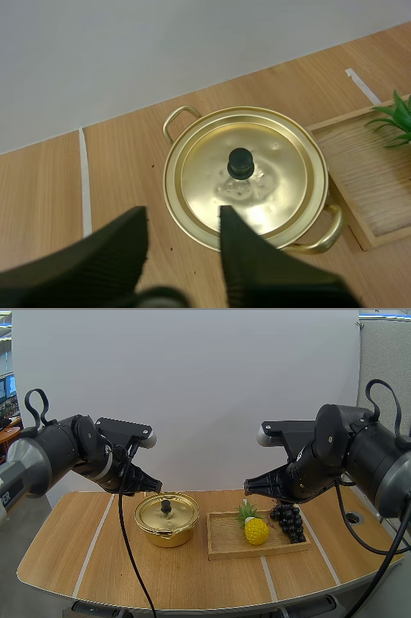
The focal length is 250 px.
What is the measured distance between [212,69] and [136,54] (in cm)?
12.0

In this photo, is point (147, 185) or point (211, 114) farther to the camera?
point (147, 185)

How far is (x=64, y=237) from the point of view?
33.2cm

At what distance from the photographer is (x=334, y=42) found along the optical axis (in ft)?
1.40

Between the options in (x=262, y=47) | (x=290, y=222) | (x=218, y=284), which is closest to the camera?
(x=290, y=222)

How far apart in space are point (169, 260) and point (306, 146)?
0.21 metres

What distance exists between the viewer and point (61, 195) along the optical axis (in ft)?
1.20

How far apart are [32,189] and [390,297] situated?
1.573 feet

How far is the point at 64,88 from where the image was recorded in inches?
13.75

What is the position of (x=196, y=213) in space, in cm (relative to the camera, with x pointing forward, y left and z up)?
(25.1, 1.4, -6.0)

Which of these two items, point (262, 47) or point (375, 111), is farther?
point (262, 47)

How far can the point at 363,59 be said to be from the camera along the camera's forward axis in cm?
40.8

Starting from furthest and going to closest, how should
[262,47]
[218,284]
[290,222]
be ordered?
[262,47], [218,284], [290,222]

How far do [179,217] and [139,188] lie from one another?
0.13 meters

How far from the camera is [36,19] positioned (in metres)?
0.27

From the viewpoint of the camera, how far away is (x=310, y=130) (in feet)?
1.09

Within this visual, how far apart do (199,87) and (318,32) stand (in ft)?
0.69

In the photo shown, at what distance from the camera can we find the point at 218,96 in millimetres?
415

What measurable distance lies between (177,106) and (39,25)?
0.676ft

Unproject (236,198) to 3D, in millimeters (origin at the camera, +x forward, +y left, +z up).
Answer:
(250, -26, -45)

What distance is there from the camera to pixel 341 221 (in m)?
0.21

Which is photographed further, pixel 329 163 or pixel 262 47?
pixel 262 47

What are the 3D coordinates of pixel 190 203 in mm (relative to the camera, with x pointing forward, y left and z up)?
(257, 19, -52)
